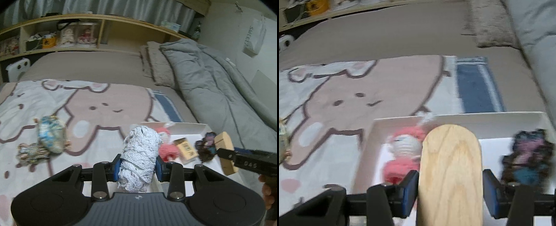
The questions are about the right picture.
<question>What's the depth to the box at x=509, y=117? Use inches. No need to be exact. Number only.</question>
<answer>13</answer>
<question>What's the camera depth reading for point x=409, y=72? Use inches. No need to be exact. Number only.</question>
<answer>21</answer>
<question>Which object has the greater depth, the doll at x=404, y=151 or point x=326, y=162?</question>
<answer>point x=326, y=162</answer>
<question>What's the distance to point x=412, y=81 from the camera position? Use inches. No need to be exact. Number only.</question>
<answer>20</answer>
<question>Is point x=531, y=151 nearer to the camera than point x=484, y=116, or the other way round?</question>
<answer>point x=531, y=151</answer>
